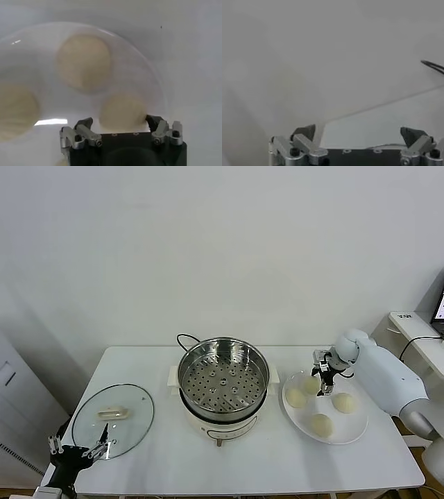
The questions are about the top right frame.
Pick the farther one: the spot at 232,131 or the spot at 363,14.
the spot at 232,131
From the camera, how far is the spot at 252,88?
Maybe 69.9 centimeters.
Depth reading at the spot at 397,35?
That's 63.1 centimeters.
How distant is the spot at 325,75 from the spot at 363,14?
21.8 centimeters
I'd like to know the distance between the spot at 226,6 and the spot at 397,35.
It comes to 50.5 centimeters.
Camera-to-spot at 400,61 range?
That's 65.5 centimeters.
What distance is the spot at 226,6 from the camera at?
Roughly 62.4 centimeters from the viewpoint.
